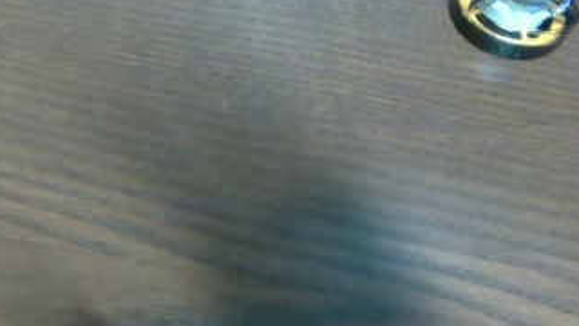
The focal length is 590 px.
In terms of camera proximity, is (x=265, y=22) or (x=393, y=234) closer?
(x=393, y=234)

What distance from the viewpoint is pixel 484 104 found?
23.1 cm

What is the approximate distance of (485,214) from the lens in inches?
8.16

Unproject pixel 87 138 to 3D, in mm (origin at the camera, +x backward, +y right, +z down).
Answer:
(-202, -72, -9)

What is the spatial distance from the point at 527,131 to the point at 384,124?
51 mm

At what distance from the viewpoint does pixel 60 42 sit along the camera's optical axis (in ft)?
0.725

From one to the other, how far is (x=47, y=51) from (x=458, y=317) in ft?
0.569

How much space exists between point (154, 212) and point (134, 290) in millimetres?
27

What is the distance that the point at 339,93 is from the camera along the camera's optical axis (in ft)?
0.739

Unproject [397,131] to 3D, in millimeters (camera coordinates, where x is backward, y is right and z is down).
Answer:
(-220, 37, -11)

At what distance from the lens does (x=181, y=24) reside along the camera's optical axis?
233mm

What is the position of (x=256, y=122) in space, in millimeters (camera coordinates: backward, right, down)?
(-214, -13, -15)

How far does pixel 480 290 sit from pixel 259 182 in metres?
0.078

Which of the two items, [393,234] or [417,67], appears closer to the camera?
[393,234]

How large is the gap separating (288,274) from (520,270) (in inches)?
2.92

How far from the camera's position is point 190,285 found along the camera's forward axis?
180 mm

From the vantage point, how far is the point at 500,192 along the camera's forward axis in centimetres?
21.3

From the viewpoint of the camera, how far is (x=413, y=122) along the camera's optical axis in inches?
8.77

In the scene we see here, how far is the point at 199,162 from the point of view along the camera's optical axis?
203 mm

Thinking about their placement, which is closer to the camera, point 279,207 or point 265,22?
point 279,207

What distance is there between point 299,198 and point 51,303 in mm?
87
